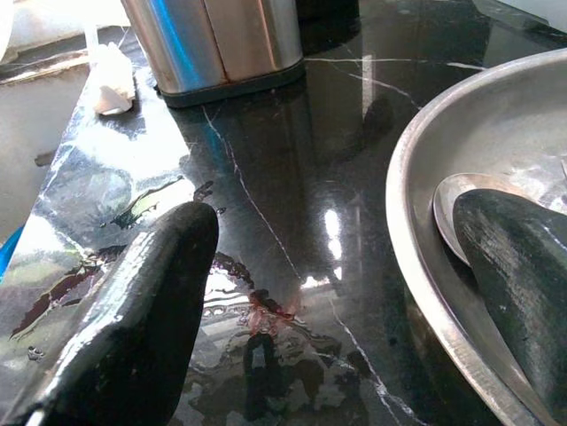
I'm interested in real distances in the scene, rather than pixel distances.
Operator: need distance the spot at pixel (270, 216) to the spot at pixel (147, 254)
Robot: 10.4 centimeters.
Operator: What is the Euclidean distance between the spot at pixel (364, 17) and the spot at pixel (454, 338)?
Robot: 34.5 centimeters.
Operator: Which sits further from the lens, the spot at pixel (270, 216) or the spot at pixel (147, 254)?
Robot: The spot at pixel (270, 216).
